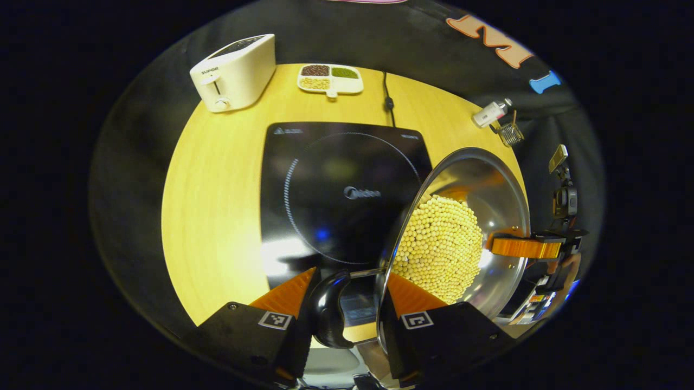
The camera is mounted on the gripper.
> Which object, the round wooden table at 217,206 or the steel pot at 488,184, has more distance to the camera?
the round wooden table
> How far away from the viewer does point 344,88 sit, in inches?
12.6in
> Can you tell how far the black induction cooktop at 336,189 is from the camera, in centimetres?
22.3cm
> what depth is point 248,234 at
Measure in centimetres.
22.0cm
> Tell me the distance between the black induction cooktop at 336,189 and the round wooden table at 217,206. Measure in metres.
0.195m
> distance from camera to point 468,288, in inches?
7.0in
